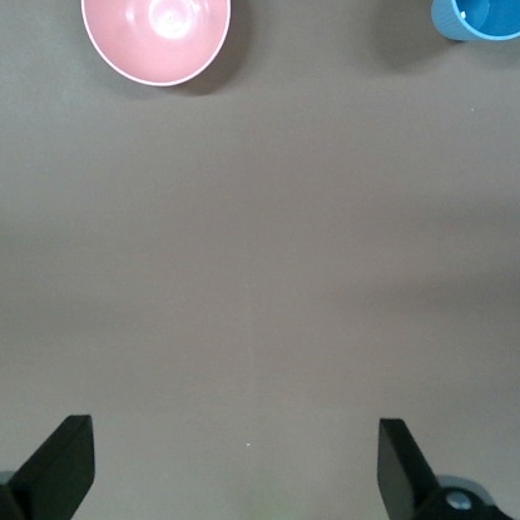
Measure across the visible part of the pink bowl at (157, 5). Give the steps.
Physical size: about 13.4 cm
Edges: (84, 18), (229, 18)
Size in pixels = 229 - 84 = 145 px
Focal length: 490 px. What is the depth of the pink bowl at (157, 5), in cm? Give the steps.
Distance = focal length * physical size / size in pixels = 490 * 13.4 / 145 = 45.3 cm
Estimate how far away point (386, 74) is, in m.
0.487
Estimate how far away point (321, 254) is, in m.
0.543
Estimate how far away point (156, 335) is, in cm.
58.1
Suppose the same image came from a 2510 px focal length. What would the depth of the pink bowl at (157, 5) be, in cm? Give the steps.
Distance = focal length * physical size / size in pixels = 2510 * 13.4 / 145 = 232.0 cm
